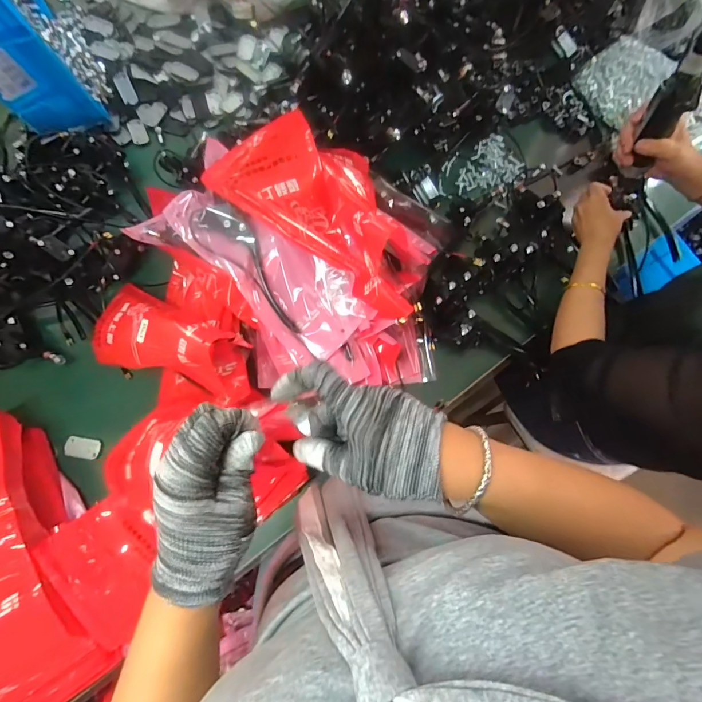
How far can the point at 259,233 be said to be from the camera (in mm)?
532

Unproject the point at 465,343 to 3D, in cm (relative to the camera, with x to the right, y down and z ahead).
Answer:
(18.0, -1.1, 61.5)

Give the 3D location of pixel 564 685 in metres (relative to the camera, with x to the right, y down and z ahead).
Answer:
(0.086, 0.134, 0.157)

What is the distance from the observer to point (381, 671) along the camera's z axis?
164 millimetres

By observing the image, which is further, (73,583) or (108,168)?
(108,168)

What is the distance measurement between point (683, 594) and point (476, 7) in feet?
3.137

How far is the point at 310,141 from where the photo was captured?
19.52 inches

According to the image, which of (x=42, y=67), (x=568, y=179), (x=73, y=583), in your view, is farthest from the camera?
(x=568, y=179)

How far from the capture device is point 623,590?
0.179 m

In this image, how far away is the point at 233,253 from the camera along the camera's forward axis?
53.3 cm

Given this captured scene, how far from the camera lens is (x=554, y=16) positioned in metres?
0.721

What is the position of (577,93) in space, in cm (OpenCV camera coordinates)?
(41.7, -47.4, 72.0)

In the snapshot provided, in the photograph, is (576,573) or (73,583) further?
(73,583)

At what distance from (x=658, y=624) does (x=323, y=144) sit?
718mm

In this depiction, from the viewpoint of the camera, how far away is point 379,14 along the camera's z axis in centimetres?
69.3

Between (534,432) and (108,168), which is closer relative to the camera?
(108,168)

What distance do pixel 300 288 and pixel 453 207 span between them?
309mm

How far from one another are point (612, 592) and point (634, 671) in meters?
0.030

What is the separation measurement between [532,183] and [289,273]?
46.6 centimetres

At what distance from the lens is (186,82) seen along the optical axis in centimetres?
73.1

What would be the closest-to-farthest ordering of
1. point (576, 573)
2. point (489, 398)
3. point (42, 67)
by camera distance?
point (576, 573) < point (42, 67) < point (489, 398)

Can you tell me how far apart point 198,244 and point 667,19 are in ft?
2.924

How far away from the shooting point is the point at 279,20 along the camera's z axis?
0.762 meters
